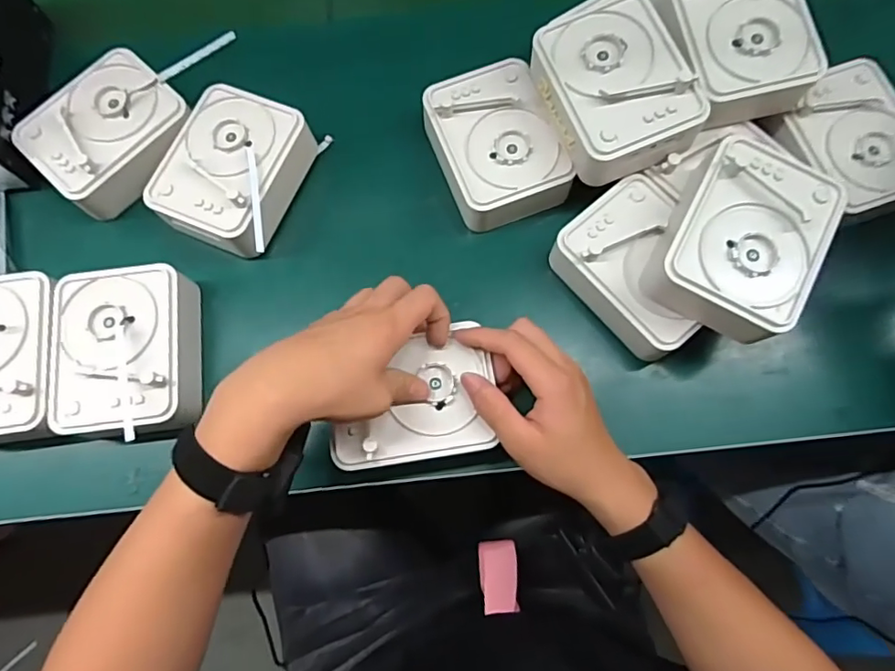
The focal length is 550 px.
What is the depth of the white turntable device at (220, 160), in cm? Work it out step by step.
Endpoints: (271, 99), (195, 237)
Real span: about 13.6 cm
Span in pixels = sqrt((271 - 195)^2 + (237 - 99)^2) = 158 px
Distance = focal length * real span / span in pixels = 550 * 13.6 / 158 = 47.3 cm
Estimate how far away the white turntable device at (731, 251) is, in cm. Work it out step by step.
Endpoints: (787, 154), (707, 327)
Real span: about 13.7 cm
Span in pixels = sqrt((787 - 707)^2 + (327 - 154)^2) = 191 px
Distance = focal length * real span / span in pixels = 550 * 13.7 / 191 = 39.5 cm
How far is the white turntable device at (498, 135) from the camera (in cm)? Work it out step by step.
Endpoints: (465, 73), (527, 217)
Real span: about 13.4 cm
Span in pixels = sqrt((527 - 465)^2 + (217 - 73)^2) = 157 px
Distance = focal length * real span / span in pixels = 550 * 13.4 / 157 = 46.9 cm
